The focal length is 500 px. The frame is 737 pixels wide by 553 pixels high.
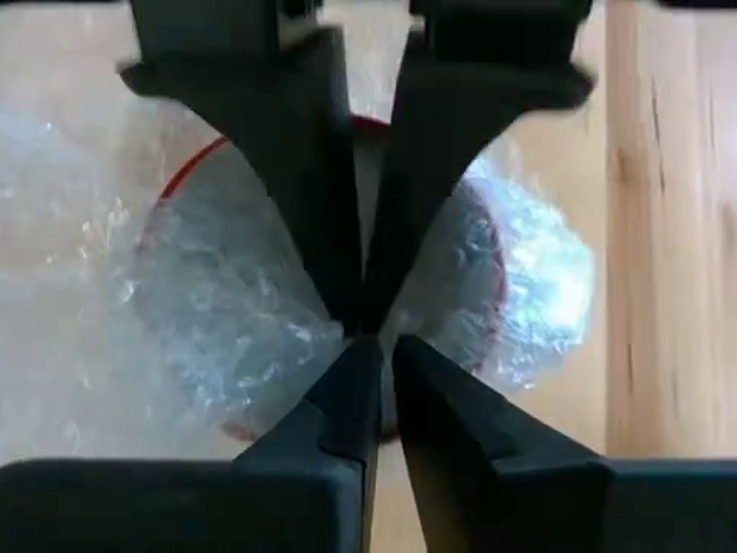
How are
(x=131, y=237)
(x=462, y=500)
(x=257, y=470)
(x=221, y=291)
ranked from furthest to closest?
(x=131, y=237), (x=221, y=291), (x=462, y=500), (x=257, y=470)

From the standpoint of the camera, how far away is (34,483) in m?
0.03

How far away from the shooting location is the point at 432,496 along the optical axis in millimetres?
79

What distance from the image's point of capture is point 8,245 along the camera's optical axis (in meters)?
0.18

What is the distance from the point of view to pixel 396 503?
0.17m

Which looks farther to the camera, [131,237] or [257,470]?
[131,237]

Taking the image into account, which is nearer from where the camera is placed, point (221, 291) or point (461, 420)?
point (461, 420)

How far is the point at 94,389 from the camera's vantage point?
17.1cm

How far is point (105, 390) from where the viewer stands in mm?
171

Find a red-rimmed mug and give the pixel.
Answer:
[476, 248]

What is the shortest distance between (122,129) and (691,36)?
8.90 inches

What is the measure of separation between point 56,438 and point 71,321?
0.04 metres

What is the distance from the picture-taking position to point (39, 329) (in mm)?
173

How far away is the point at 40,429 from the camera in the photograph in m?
0.17

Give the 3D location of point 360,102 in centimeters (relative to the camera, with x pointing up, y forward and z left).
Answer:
(6.9, 19.8, 0.3)

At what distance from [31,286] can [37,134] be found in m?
0.06

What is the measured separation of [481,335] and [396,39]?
141 millimetres

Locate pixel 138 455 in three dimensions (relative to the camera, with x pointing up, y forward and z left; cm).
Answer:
(-6.2, 16.8, 7.9)
